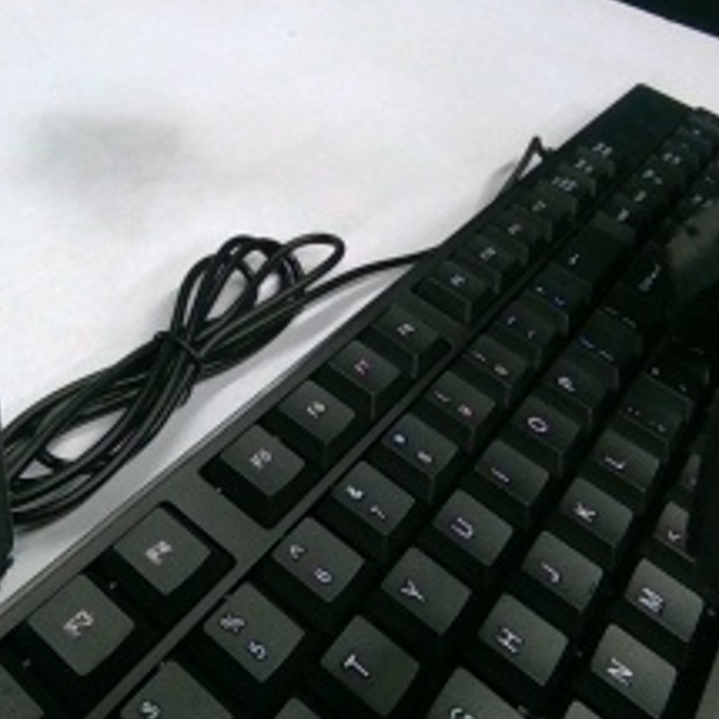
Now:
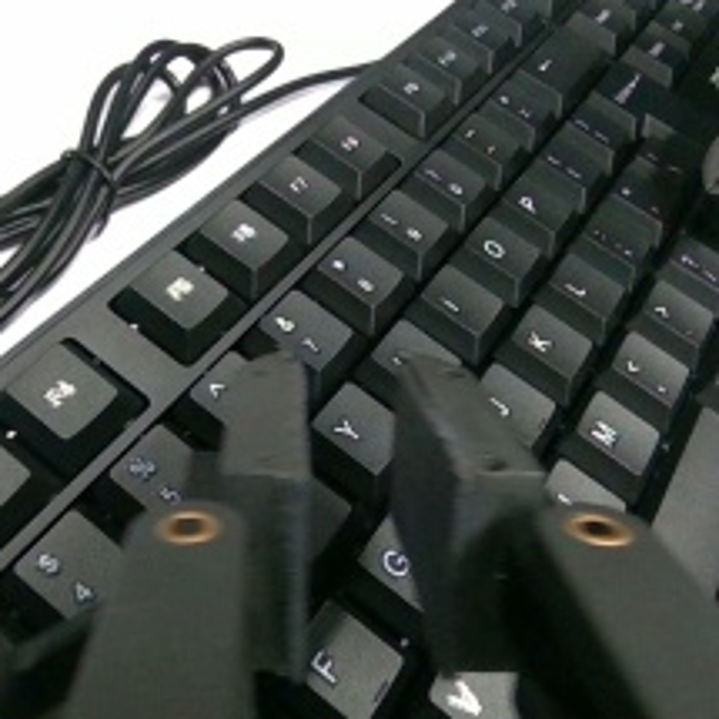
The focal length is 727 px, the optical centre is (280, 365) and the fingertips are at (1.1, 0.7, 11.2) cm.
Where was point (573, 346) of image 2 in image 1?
[616, 516]
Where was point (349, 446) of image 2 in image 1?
[415, 607]
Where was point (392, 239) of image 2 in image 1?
[447, 415]
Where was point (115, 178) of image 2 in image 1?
[200, 356]
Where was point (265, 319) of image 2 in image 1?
[337, 487]
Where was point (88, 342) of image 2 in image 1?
[183, 506]
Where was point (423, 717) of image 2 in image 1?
out of view
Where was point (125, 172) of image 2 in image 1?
[209, 350]
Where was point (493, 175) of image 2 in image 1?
[533, 357]
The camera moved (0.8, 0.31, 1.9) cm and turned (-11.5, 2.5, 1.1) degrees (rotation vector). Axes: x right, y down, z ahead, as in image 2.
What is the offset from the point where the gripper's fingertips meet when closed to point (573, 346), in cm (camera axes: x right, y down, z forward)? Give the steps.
In image 1: (616, 516)
Lens distortion: small, but there's too little parallax to triangulate reliably
Estimated depth ≈ 14.3 cm
Right of the camera = (x - centre x) * depth / focal length = (573 - 280) * 14.3 / 727 = 5.8 cm
Down from the camera = (y - centre y) * depth / focal length = (346 - 365) * 14.3 / 727 = -0.4 cm
From the fingertips = (right, down, depth) - fingertips = (5.8, -0.4, 14.3) - (1.1, 0.7, 11.2) = (4.7, -1.1, 3.1) cm
Between the fingers? no
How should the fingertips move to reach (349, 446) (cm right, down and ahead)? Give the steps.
In image 1: (415, 607)
Lens distortion: small
With the camera's turn undone = (415, 607) rotated by (11.5, -2.5, -1.1) degrees = (380, 450)
Disparity in x = 380 - 349 = 31 px
Pixels from centre = 380 - 280 = 100 px
Depth = (focal length * move right - pixels from centre * move ahead) / disparity = (727 * 0.8 - 100 * 1.9) / 31 = (581.6 - 190) / 31 = 391.6 / 31 = 12.6 cm
Right of the camera = (x - centre x) * depth / focal length = (349 - 280) * 12.6 / 727 = 1.2 cm
Down from the camera = (y - centre y) * depth / focal length = (446 - 365) * 12.6 / 727 = 1.4 cm
From the fingertips = (right, down, depth) - fingertips = (1.2, 1.4, 12.6) - (1.1, 0.7, 11.2) = (0.1, 0.7, 1.4) cm
Between the fingers? maybe
